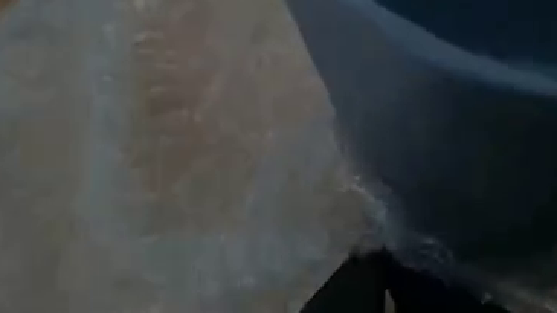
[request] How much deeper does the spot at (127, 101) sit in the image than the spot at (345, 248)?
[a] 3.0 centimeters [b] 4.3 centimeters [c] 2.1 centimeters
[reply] b
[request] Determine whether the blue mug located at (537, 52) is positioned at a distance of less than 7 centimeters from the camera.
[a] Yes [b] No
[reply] b
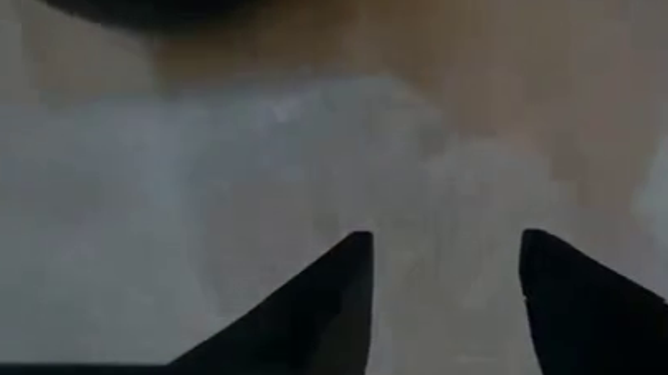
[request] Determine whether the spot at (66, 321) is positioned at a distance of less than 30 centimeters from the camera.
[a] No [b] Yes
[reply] b
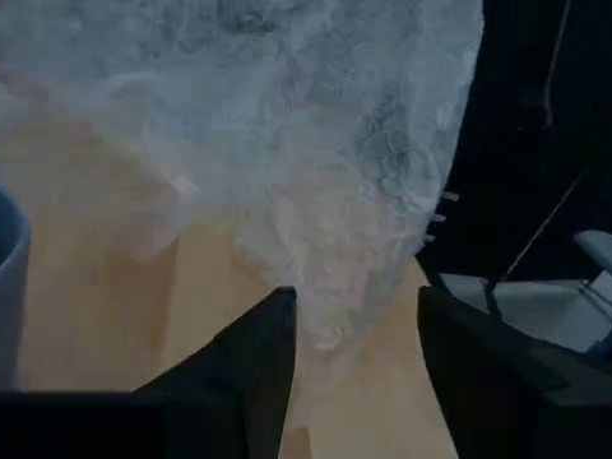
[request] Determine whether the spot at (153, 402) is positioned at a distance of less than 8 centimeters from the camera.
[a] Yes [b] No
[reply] a
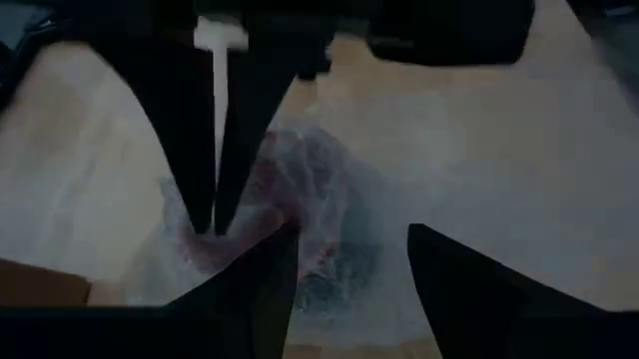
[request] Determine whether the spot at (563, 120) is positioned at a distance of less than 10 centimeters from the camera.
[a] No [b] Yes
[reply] a
